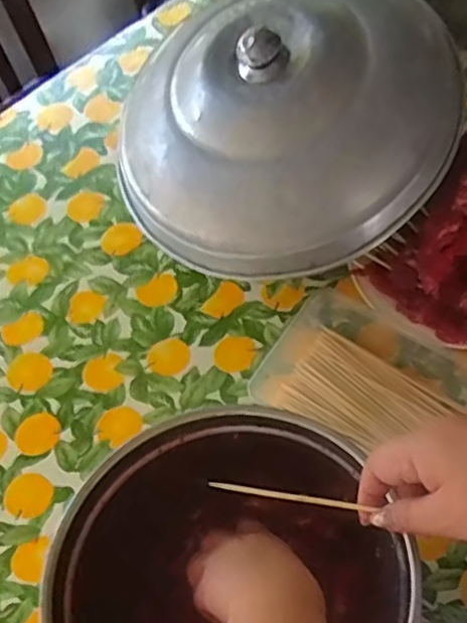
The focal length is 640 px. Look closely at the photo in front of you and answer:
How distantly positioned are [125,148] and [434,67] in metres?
0.325

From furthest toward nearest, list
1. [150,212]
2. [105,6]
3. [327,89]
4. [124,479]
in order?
[105,6] → [150,212] → [327,89] → [124,479]

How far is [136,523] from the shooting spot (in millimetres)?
576

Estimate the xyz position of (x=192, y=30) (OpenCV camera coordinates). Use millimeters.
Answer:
(-38, -283, 737)

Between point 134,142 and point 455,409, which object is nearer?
point 455,409

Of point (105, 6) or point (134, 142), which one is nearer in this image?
point (134, 142)

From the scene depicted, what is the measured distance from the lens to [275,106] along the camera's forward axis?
0.633 metres

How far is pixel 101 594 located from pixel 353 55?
1.779 feet

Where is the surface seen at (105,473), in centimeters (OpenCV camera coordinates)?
(-10.3, 13.2, 51.5)

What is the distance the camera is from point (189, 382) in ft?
2.297

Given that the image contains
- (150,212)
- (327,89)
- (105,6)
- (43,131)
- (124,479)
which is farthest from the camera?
(105,6)

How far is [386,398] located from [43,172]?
1.747 ft

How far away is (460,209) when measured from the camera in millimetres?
637

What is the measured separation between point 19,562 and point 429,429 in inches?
17.72

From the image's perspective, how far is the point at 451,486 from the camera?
1.120 feet

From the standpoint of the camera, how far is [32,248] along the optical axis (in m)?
0.824

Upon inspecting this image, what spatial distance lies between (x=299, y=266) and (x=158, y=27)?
21.10 inches

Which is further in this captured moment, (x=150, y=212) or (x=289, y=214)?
(x=150, y=212)

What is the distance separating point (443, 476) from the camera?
346 mm

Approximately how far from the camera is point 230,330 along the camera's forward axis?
0.733 metres

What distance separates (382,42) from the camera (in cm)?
64.9

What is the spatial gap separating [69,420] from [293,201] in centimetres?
32.6

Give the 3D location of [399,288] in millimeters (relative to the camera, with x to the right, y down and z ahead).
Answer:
(180, -23, 690)
